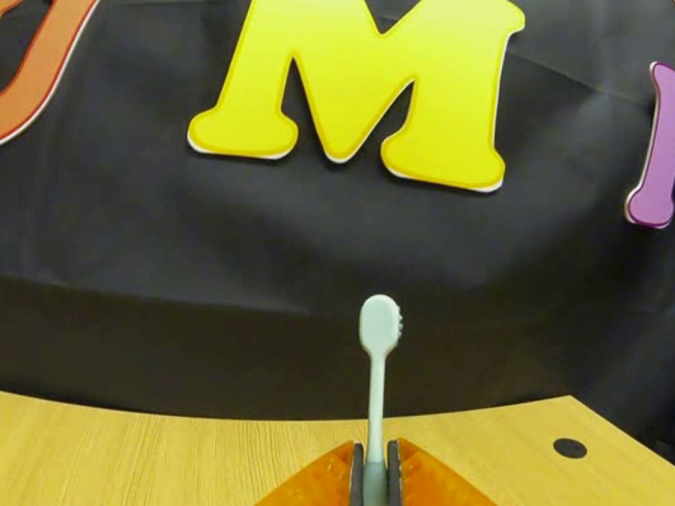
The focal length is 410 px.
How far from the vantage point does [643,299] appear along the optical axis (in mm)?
530

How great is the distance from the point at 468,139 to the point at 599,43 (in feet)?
1.029

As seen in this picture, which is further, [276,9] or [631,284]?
[631,284]

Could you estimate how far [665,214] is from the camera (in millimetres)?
484

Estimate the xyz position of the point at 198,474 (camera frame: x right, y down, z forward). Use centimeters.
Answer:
(-14.7, 24.7, 33.5)

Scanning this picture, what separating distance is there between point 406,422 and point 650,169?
54.8 cm

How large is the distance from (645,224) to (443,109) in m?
0.375

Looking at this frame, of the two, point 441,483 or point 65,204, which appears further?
point 65,204

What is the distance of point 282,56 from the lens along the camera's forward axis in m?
0.381

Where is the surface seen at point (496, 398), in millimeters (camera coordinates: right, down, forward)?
(225, 235, 514)

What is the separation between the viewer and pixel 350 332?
438 mm

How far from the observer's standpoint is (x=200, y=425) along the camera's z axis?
0.414 metres

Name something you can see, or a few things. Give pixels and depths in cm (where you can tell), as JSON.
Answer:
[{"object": "wooden table", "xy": [79, 491], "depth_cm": 26.5}, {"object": "toothbrush", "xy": [376, 376]}]

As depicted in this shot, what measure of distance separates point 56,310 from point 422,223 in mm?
421

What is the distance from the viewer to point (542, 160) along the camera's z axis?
44.7 cm

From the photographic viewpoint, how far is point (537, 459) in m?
0.407

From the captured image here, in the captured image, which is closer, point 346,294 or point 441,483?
point 441,483

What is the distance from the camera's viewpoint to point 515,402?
1.727 feet
